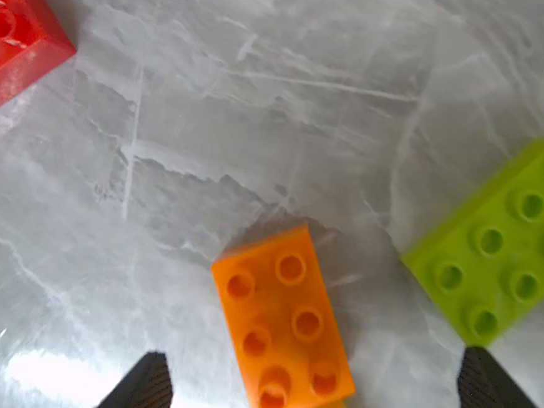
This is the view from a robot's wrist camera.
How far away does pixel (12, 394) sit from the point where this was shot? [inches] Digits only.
6.4
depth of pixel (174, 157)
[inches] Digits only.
6.0
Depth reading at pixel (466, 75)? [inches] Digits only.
5.6
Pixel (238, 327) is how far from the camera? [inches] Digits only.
5.4
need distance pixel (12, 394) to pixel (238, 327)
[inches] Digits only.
3.4
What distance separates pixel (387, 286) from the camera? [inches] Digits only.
6.0
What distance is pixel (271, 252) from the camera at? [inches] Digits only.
5.3
